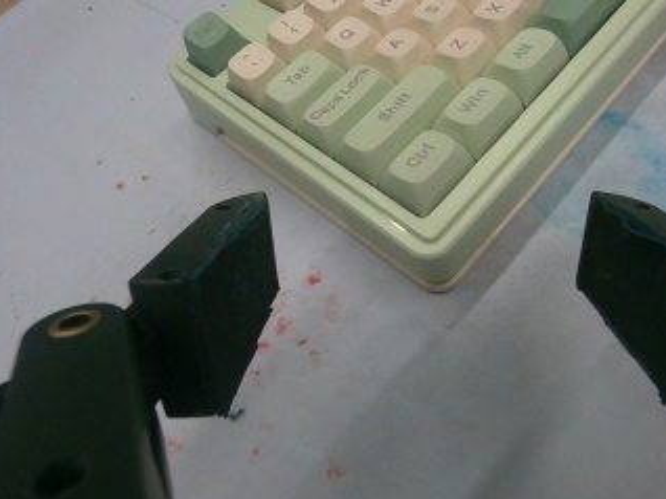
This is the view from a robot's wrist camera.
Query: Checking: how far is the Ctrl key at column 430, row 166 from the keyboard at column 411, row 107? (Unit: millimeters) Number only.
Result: 23
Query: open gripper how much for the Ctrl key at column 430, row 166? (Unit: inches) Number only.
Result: 0.9
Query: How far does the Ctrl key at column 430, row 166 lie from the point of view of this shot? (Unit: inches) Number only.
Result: 4.8
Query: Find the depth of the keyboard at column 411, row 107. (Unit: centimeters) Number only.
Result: 13.3
